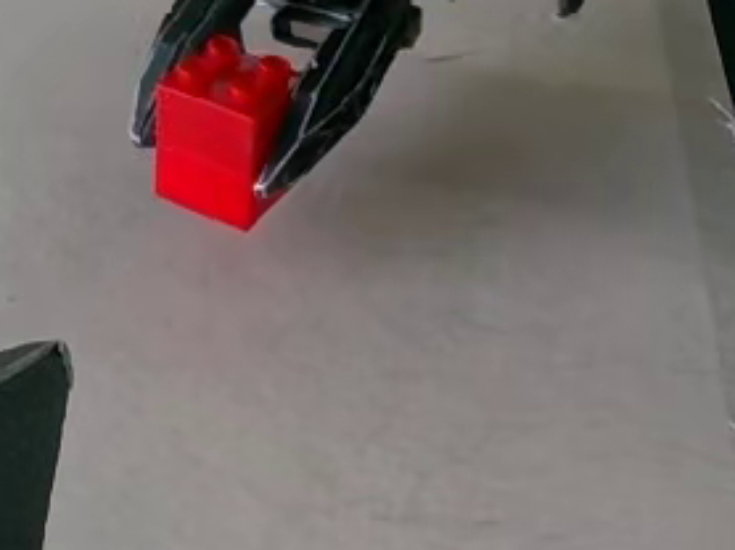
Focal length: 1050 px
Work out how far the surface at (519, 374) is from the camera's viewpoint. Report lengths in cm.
28.6
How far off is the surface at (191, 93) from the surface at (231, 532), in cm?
11.8
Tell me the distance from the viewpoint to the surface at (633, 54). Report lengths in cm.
41.9
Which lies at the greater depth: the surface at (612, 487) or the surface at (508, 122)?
surface at (508, 122)
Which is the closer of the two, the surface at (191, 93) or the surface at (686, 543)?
surface at (686, 543)
